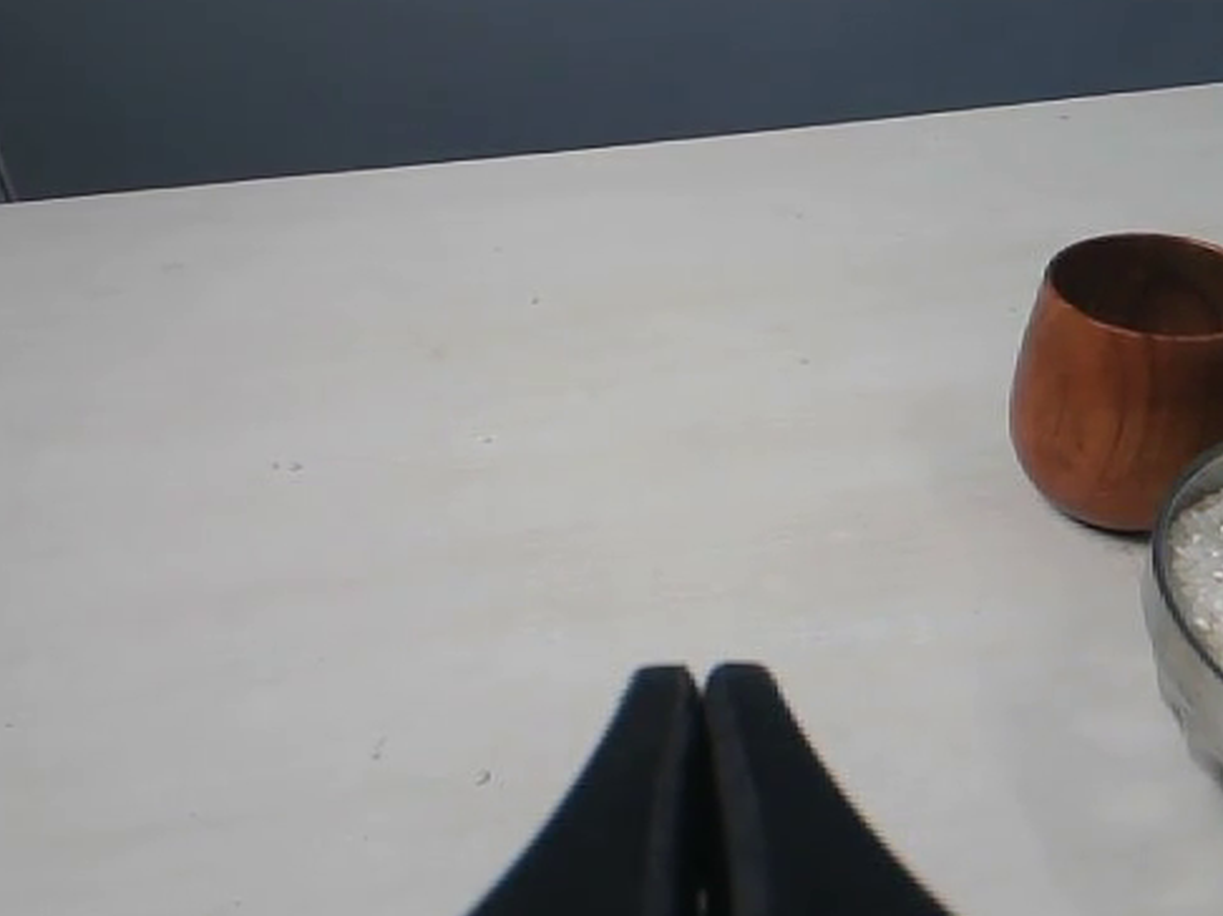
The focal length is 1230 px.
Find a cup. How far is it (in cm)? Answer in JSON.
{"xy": [1141, 376], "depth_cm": 35.3}
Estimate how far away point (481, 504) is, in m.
0.422
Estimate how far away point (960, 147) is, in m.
0.653
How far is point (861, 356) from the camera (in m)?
0.491
